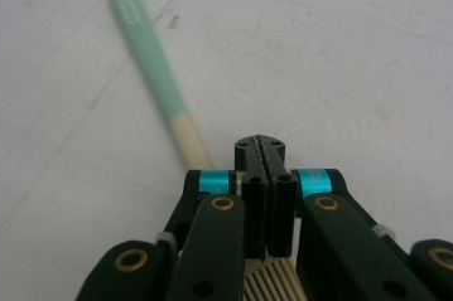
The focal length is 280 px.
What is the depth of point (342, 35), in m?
0.146
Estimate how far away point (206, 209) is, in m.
0.065
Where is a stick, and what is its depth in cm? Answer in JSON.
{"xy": [150, 61], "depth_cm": 14.0}
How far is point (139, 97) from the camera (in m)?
0.130
